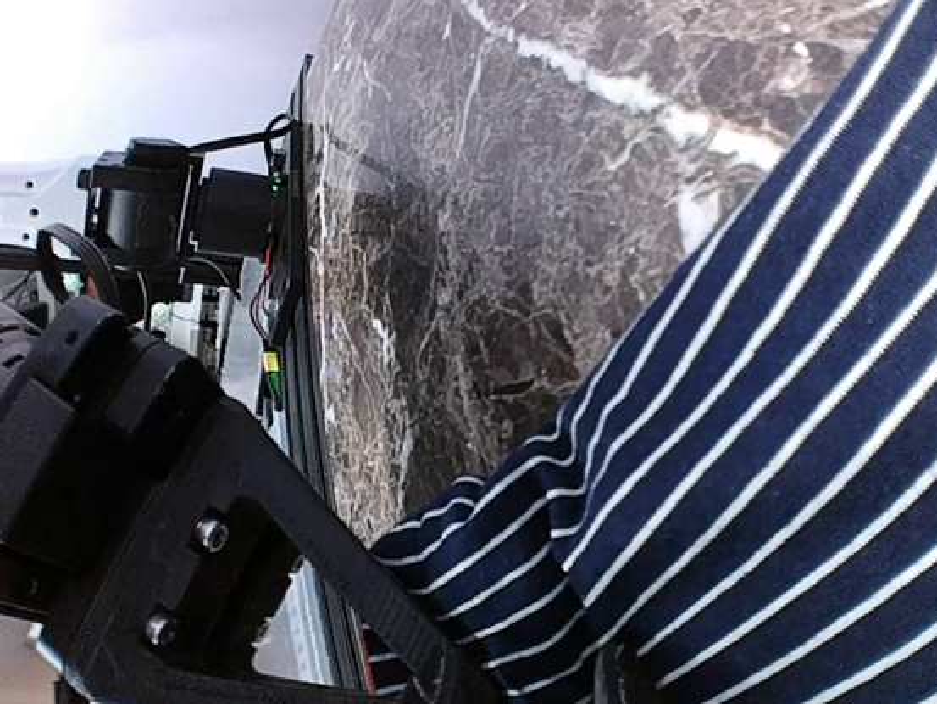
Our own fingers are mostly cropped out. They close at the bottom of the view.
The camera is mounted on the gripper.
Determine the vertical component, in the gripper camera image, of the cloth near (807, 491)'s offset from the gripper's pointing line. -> up by 4.9 cm
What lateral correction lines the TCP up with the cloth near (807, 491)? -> right by 3.5 cm
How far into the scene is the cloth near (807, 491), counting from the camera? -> 6.7 cm
